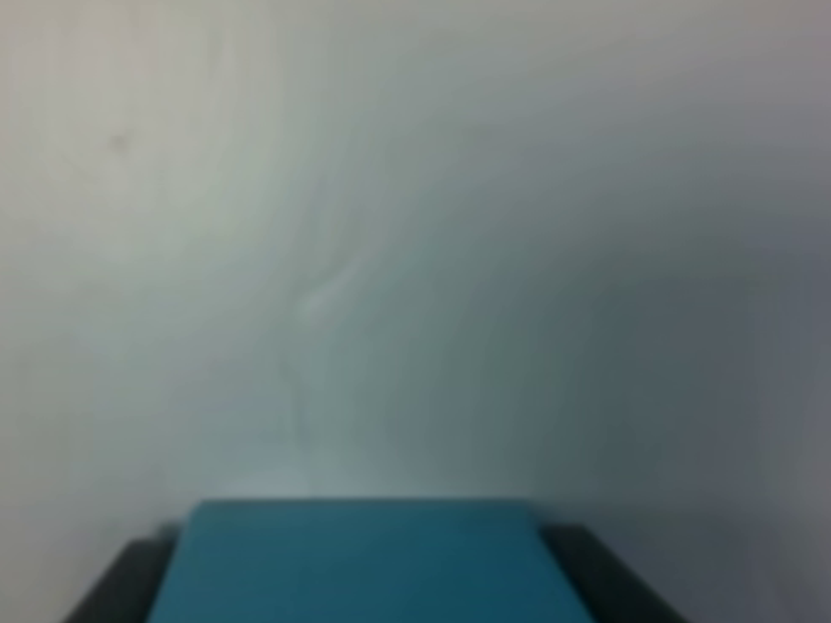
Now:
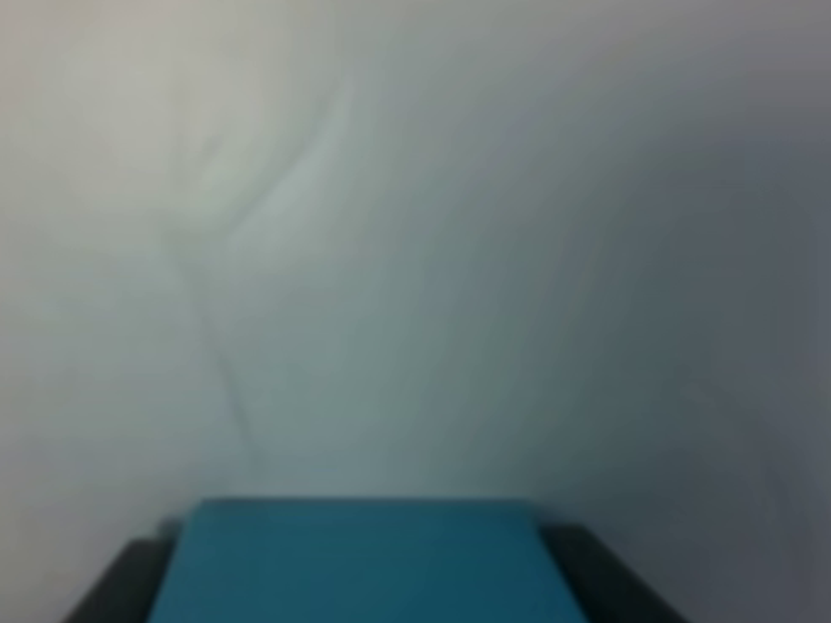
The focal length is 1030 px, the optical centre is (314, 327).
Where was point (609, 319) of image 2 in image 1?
[687, 501]
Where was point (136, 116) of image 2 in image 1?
[280, 241]
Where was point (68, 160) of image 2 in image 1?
[208, 270]
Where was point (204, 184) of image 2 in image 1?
[332, 313]
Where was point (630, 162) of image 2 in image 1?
[729, 361]
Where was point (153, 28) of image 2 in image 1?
[312, 164]
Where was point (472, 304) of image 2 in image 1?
[562, 466]
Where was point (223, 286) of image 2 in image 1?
[331, 410]
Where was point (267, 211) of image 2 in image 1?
[386, 348]
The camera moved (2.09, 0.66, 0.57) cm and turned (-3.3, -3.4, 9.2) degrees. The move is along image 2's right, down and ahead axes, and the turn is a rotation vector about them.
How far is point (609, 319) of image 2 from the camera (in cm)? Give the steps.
Match in image 1: (687, 501)
Lens distortion: small
Corrected for the turn = (687, 501) rotated by (3.3, 3.4, -9.2) degrees = (774, 377)
Shift in x = 774 - 609 = 165 px
Pixels from centre = 774 - 314 = 460 px
Depth = (focal length * move right - pixels from centre * move ahead) / shift = (1030 * 2.09 - 460 * 0.57) / 165 = (2152.7 - 262.2) / 165 = 1890.5 / 165 = 11.5 cm
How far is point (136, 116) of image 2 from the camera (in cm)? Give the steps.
Match in image 1: (280, 241)
Lens distortion: small
Corrected for the turn = (280, 241) rotated by (3.3, 3.4, -9.2) degrees = (323, 183)
Shift in x = 323 - 136 = 187 px
Pixels from centre = 323 - 314 = 9 px
Depth = (focal length * move right - pixels from centre * move ahead) / shift = (1030 * 2.09 - 9 * 0.57) / 187 = (2152.7 - 5.13) / 187 = 2147.57 / 187 = 11.5 cm
